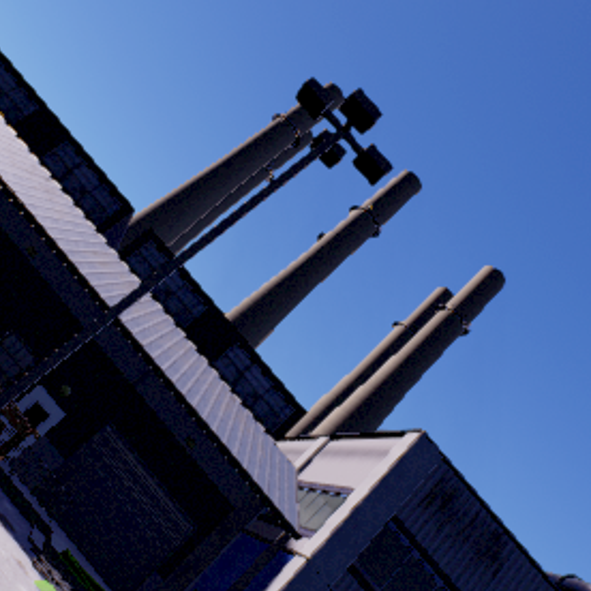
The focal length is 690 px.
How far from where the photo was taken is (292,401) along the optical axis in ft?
102

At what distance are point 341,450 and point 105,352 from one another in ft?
31.7

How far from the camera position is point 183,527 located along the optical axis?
26.1m

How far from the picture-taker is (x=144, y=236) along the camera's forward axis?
30551 millimetres

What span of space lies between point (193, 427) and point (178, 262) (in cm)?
1579

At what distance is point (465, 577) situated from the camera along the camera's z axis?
68.9ft

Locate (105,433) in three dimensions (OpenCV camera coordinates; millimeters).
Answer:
(-7164, 5042, 25825)

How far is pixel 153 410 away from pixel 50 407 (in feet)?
12.3

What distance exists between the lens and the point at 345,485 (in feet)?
75.3

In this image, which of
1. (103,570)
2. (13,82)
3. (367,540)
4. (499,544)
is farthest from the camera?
(13,82)

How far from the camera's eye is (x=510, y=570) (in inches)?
846

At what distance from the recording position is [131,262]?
3029 cm

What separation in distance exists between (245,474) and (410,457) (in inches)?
193

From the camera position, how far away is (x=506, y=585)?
21.3 m

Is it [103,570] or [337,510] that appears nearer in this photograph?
[337,510]

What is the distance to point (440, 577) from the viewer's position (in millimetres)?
20760

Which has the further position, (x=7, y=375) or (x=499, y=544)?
(x=7, y=375)

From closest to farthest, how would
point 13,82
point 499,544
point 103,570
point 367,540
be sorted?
point 367,540 < point 499,544 < point 103,570 < point 13,82

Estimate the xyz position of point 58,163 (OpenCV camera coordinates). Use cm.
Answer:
(-1082, -606, 3014)

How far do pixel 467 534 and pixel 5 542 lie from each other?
13.0 metres

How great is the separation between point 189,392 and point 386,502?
262 inches

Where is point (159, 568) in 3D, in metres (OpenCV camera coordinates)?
(-4.96, 9.62, 25.28)
